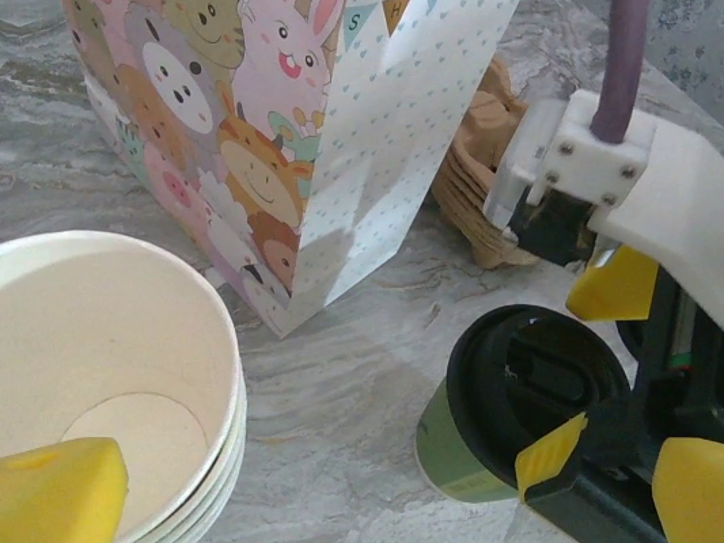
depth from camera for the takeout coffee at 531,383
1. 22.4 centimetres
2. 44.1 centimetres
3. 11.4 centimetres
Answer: 1.
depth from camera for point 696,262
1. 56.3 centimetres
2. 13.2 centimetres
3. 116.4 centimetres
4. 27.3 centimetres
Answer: 2.
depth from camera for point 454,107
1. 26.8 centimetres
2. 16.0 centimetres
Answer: 1.
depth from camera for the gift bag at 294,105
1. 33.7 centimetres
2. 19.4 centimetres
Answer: 2.
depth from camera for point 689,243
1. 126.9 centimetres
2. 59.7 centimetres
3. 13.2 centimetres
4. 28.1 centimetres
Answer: 3.
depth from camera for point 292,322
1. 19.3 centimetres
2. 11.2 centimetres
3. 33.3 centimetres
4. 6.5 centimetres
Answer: 3.
